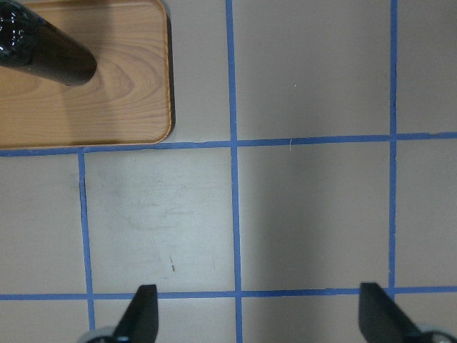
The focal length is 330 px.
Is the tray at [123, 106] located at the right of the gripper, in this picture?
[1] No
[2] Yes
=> [1] No
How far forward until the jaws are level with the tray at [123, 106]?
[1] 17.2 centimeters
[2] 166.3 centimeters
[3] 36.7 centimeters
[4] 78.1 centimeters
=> [3] 36.7 centimeters
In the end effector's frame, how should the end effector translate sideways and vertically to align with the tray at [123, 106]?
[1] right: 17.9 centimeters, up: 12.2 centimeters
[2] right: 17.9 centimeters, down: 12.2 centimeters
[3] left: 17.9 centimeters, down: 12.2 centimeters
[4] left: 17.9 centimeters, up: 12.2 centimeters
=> [4] left: 17.9 centimeters, up: 12.2 centimeters
